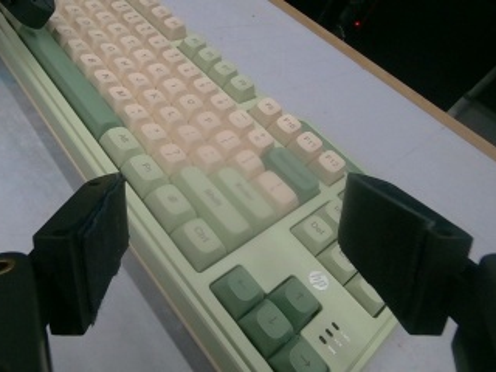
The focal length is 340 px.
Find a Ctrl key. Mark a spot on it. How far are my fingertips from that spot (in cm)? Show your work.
Where the fingertips would meet: at (233, 205), depth ≈ 11.2 cm
Ctrl key: at (194, 237), depth ≈ 15.6 cm
Forward = object depth − fingertip depth = 15.6 − 11.2 = 4.4 cm
Right of the fingertips ≈ -1.5 cm
Down from the fingertips ≈ 1.7 cm
Total distance = √(forward² + right² + down²) = √(4.4² + (-1.5)² + 1.7²) = 4.9 cm
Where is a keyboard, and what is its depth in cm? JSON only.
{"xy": [158, 115], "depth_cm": 20.6}
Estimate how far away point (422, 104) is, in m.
0.447
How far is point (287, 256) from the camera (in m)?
0.169
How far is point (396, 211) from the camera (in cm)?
7.9
